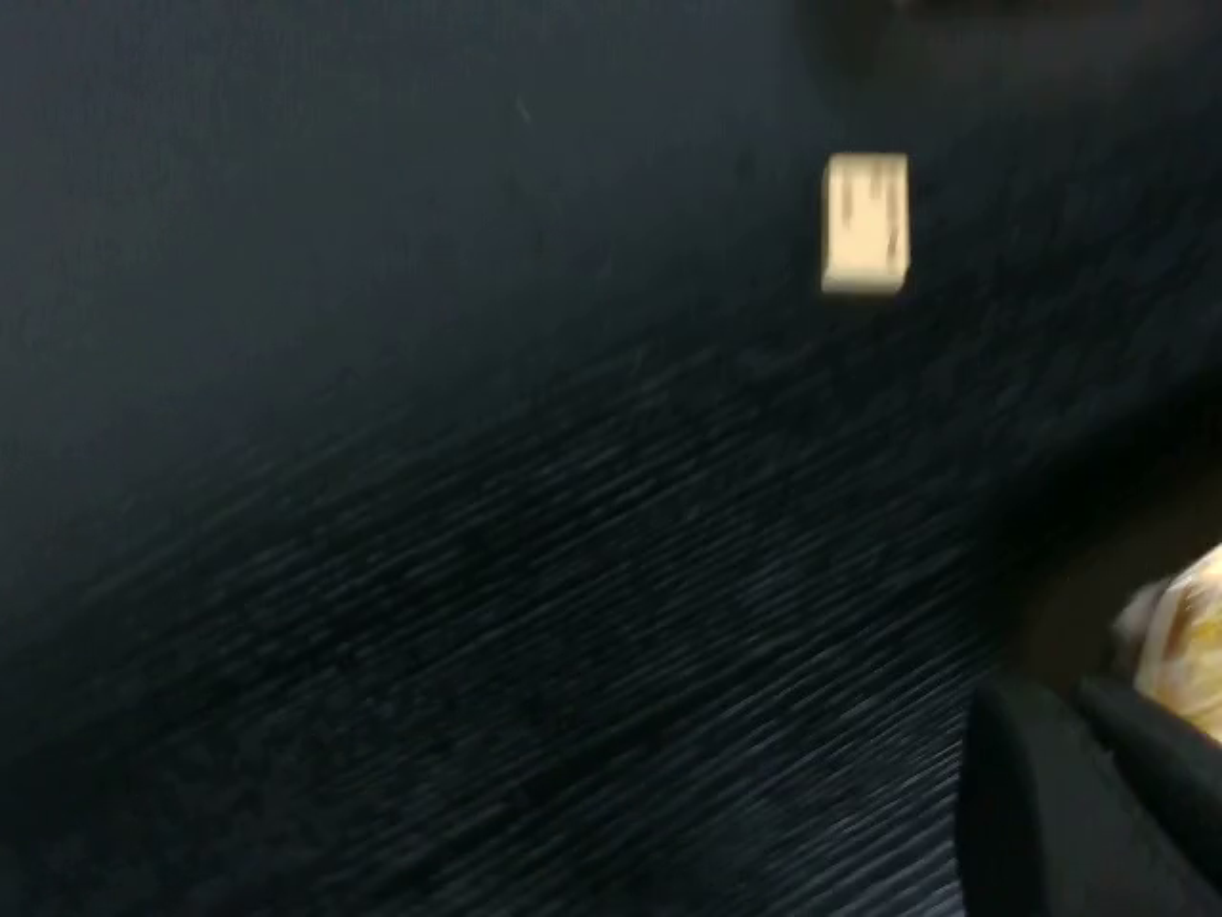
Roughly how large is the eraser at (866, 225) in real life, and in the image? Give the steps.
True size ~ 4.3 cm
Opposite edges: (865, 293), (868, 153)
Size in the image = sqrt((868 - 865)**2 + (293 - 153)**2) = 140 px
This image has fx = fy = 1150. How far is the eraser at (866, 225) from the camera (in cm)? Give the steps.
Distance = focal length * true size / size in the image = 1150 * 4.3 / 140 = 35.3 cm
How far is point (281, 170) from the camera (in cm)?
34.8
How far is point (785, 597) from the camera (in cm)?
32.8
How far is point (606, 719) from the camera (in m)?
0.322
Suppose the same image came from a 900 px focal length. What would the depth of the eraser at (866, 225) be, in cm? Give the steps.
Distance = focal length * true size / size in the image = 900 * 4.3 / 140 = 27.6 cm
